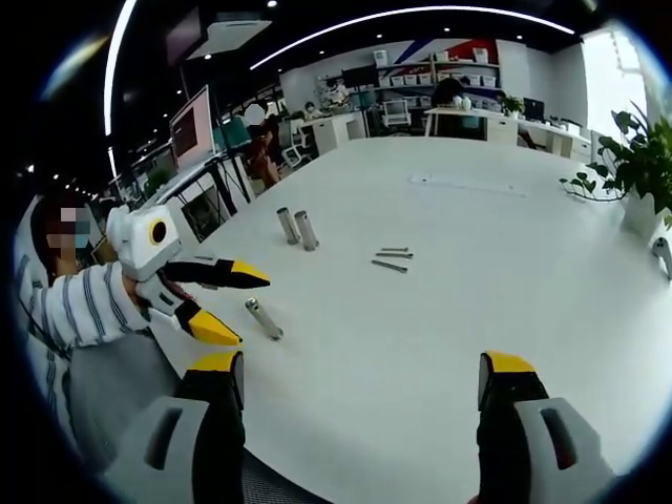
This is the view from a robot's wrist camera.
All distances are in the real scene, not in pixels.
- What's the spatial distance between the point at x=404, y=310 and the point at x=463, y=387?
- roughly 10.9 centimetres
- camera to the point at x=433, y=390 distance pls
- roughly 16.4 centimetres
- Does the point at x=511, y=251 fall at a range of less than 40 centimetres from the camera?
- yes
